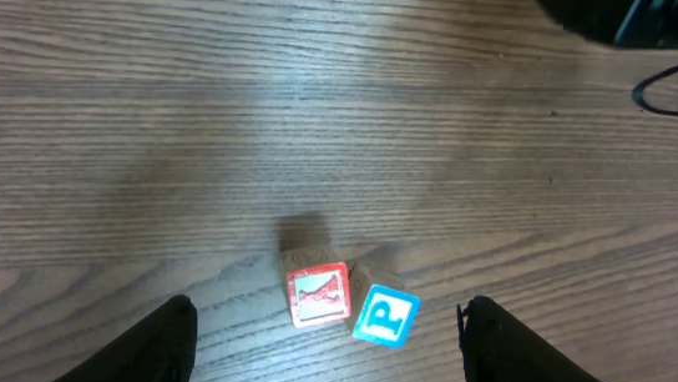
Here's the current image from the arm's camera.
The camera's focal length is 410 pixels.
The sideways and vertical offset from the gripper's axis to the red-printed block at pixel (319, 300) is 2 millimeters left and 70 millimeters down.
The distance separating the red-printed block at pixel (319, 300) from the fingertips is 107 millimeters.
